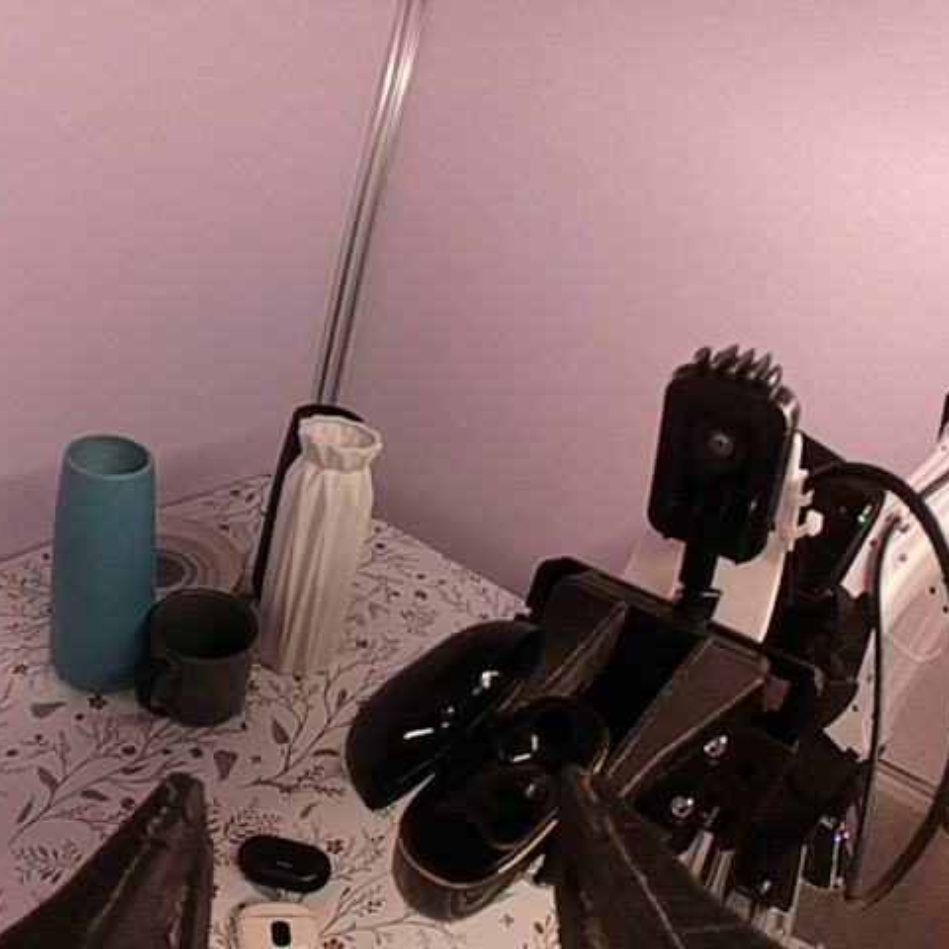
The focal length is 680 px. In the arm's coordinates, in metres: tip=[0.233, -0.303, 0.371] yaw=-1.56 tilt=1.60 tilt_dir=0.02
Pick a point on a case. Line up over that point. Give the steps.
Case: pixel (503, 815)
Spot straight below the gripper: below the image
Offset right in the image ≈ 0.023 m
Offset up in the image ≈ 0.008 m
Image right, in the arm's axes = (cos(yaw), sin(yaw)) = (cos(-1.56), sin(-1.56)) = (0.011, -1.000)
Image up, in the arm's axes = (-sin(yaw), cos(yaw)) = (1.000, 0.011)
Move = offset right × image right + offset up × image up = 0.023 × (0.011, -1.000) + 0.008 × (1.000, 0.011) = (0.008, -0.023) m
Goal = tip + move = (0.233, -0.303) + (0.008, -0.023) = (0.241, -0.326) m
Length of the move = √(0.008² + (-0.023)²) = 0.024 m
Lined up already (within 0.02 m)? 0.024 ≥ 0.02, so no
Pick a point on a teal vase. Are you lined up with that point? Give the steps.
Teal vase: pixel (103, 560)
Spot straight below the gripper: below the image
Offset right in the image ≈ -0.163 m
Offset up in the image ≈ 0.341 m
Image right, in the arm's axes = (cos(yaw), sin(yaw)) = (cos(-1.56), sin(-1.56)) = (0.011, -1.000)
Image up, in the arm's axes = (-sin(yaw), cos(yaw)) = (1.000, 0.011)
Move = offset right × image right + offset up × image up = -0.163 × (0.011, -1.000) + 0.341 × (1.000, 0.011) = (0.339, 0.167) m
Goal = tip + move = (0.233, -0.303) + (0.339, 0.167) = (0.572, -0.136) m
Length of the move = √(0.339² + 0.167²) = 0.378 m
Lined up (within 0.02 m)? 0.378 ≥ 0.02, so no
